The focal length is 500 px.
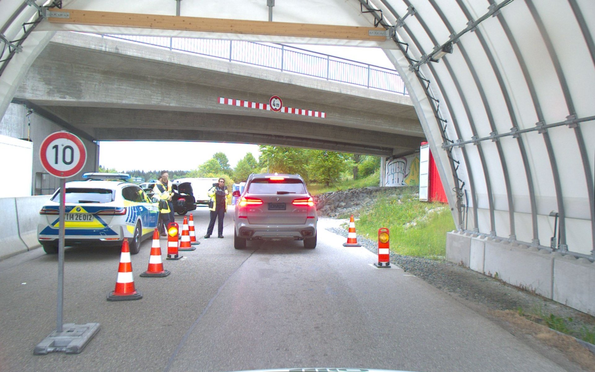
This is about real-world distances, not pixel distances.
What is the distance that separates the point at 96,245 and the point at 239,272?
3.10 meters

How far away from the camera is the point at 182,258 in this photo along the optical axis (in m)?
10.3

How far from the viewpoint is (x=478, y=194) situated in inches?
403

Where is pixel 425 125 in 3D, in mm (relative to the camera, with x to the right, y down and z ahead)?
(2716, -1221, 11044)

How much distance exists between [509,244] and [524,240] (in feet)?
0.84

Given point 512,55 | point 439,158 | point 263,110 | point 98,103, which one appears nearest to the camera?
point 512,55

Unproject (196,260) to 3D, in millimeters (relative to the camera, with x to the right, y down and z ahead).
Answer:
(-2141, 1487, 10117)

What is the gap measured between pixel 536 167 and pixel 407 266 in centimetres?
290

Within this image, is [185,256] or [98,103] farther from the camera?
[98,103]

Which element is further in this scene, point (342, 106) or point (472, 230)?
point (342, 106)

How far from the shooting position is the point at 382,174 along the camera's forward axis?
44142 millimetres

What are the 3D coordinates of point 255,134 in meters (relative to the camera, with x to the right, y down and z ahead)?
(-3.22, -3.17, 34.31)

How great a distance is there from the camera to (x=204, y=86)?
22.0 metres

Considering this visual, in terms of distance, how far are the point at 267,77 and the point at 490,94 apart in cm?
1386

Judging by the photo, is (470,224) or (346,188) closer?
(470,224)

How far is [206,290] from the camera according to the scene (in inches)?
288

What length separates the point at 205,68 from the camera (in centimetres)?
1988

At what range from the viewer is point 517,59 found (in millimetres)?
7577

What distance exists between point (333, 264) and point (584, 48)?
218 inches

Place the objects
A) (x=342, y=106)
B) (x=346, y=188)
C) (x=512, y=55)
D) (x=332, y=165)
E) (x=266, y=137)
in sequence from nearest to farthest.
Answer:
1. (x=512, y=55)
2. (x=342, y=106)
3. (x=266, y=137)
4. (x=346, y=188)
5. (x=332, y=165)

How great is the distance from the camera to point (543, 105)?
24.1ft

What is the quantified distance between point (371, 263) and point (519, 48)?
465cm

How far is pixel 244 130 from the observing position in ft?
94.5
